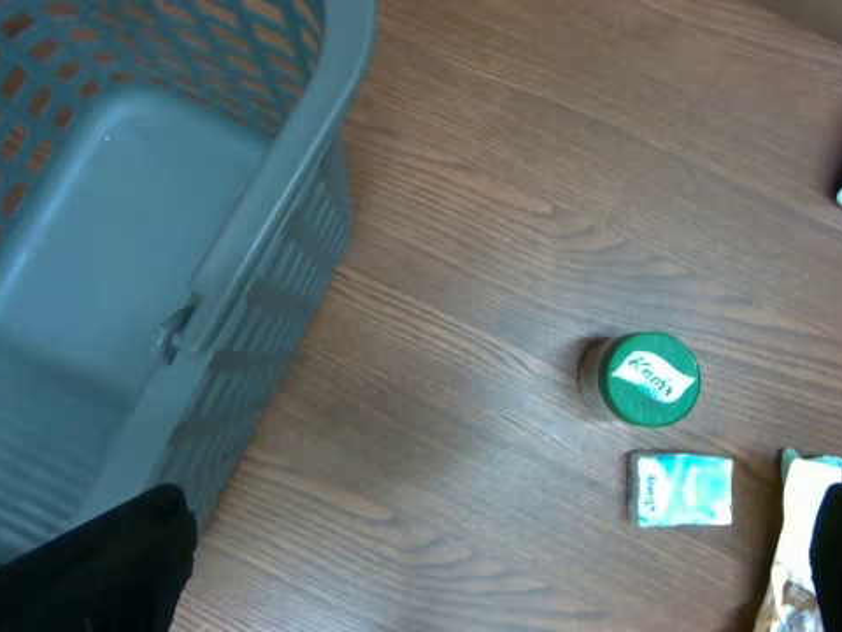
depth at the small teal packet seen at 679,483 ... 0.44 metres
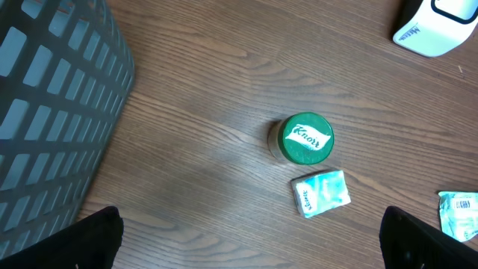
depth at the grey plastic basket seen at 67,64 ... 0.18 metres
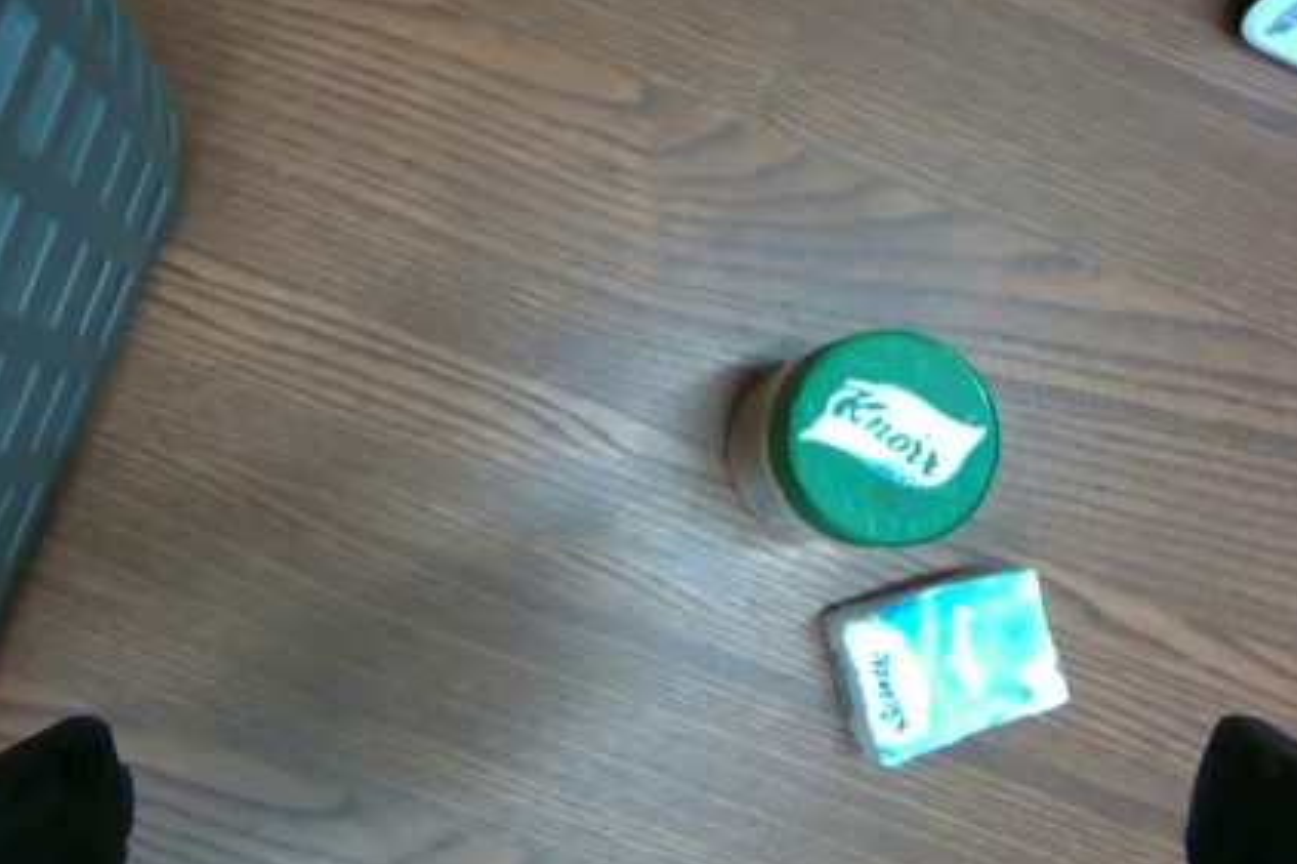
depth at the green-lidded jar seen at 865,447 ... 0.29 metres
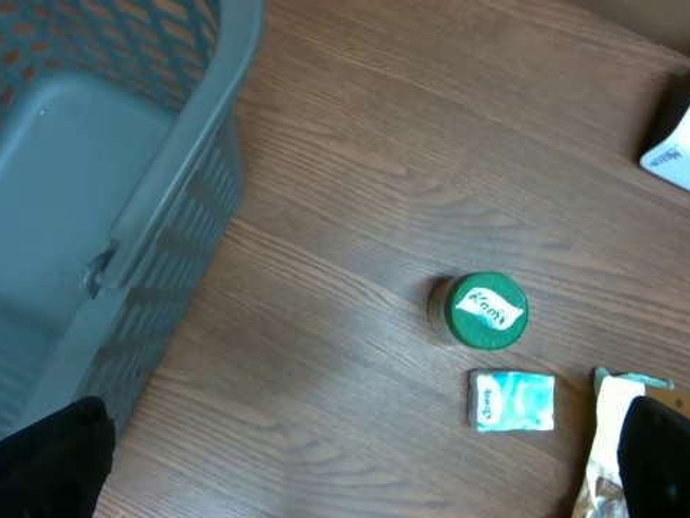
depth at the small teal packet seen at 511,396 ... 0.44 metres
